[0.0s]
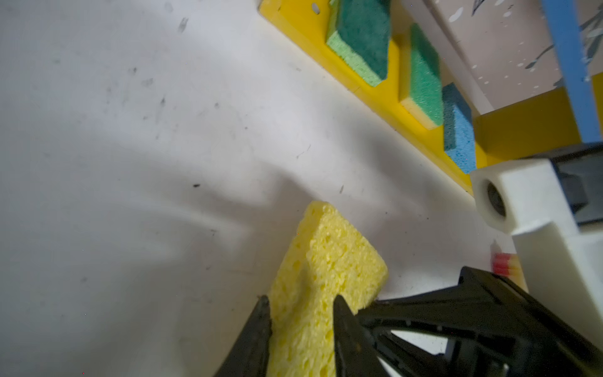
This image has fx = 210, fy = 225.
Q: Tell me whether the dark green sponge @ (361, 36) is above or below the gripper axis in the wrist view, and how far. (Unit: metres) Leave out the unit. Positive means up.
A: +0.113
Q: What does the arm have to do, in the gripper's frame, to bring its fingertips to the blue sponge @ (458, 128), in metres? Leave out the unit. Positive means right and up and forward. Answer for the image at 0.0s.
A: [+0.239, +0.014, +0.259]
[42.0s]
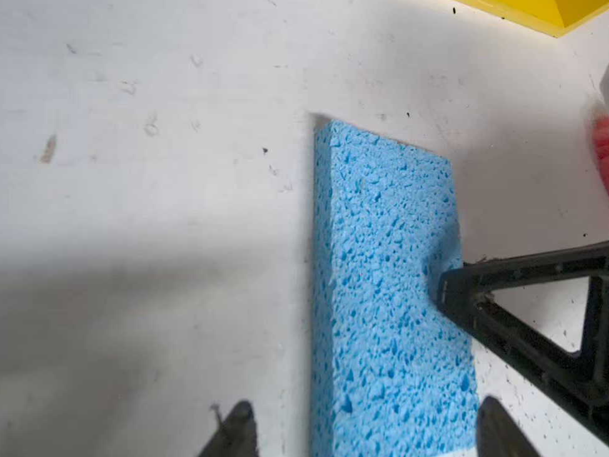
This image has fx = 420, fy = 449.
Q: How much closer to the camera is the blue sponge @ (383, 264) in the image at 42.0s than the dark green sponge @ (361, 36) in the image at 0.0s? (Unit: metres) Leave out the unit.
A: 0.026
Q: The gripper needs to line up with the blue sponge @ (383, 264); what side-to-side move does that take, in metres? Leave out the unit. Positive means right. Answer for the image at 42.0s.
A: +0.007
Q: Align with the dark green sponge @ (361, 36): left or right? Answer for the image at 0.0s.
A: right
